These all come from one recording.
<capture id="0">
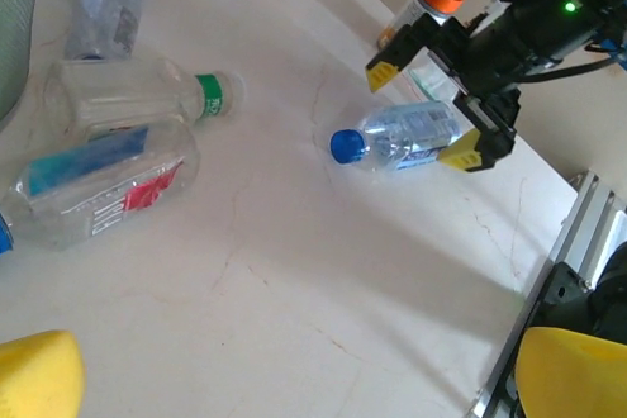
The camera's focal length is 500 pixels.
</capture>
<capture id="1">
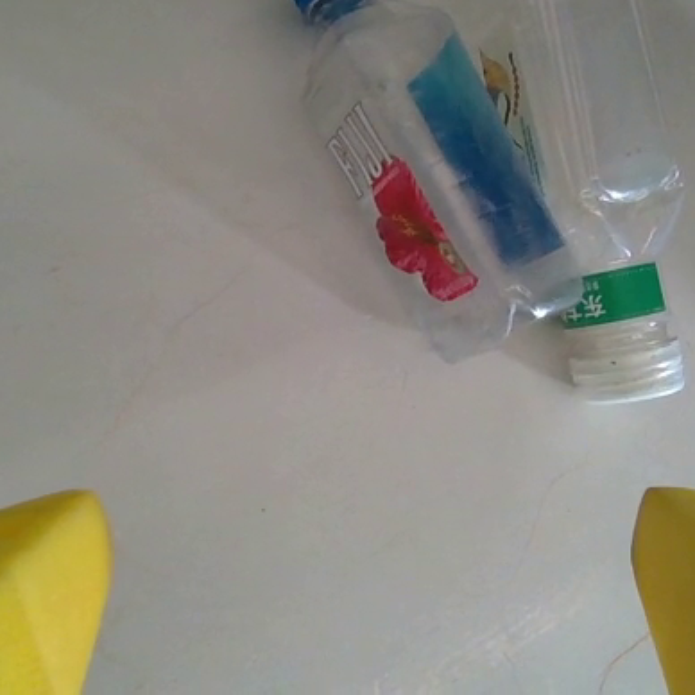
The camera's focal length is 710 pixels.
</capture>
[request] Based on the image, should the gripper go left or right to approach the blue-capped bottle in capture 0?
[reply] Left.
